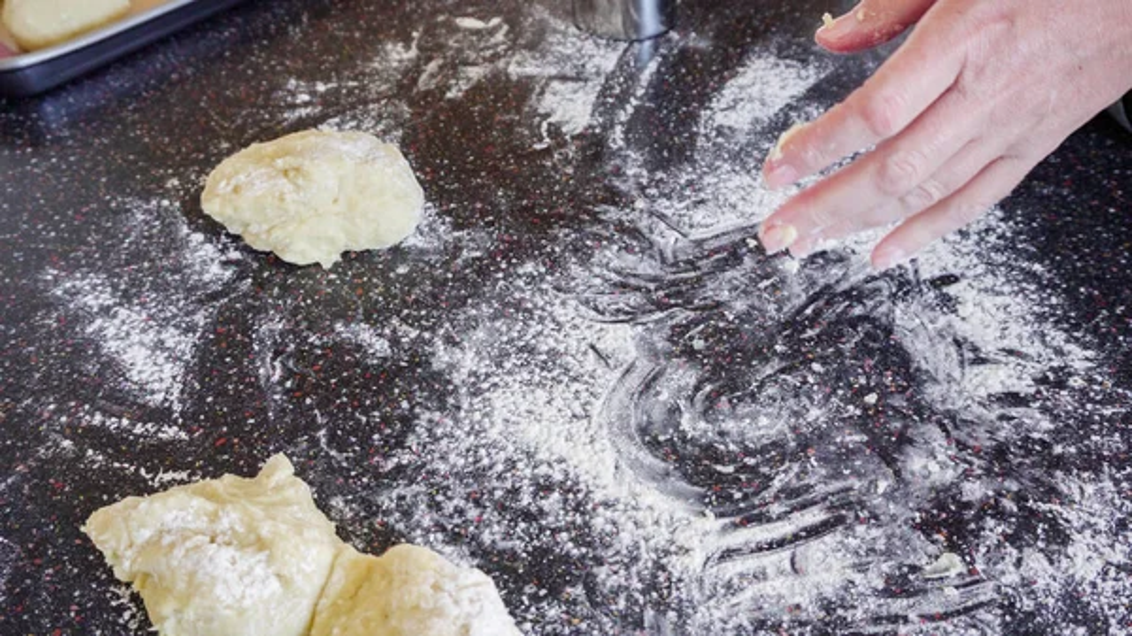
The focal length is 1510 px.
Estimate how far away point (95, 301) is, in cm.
64.4
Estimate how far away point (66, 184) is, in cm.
70.6
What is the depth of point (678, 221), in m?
0.665
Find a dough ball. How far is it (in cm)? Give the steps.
Pixel: (316, 195)
Edge pixels: (202, 195), (423, 195)
Size in the image = 423 − 202 = 221 px
True size ≈ 9.5 cm
Distance = focal length × true size / size in the image = 1510 × 9.5 / 221 = 64.9 cm
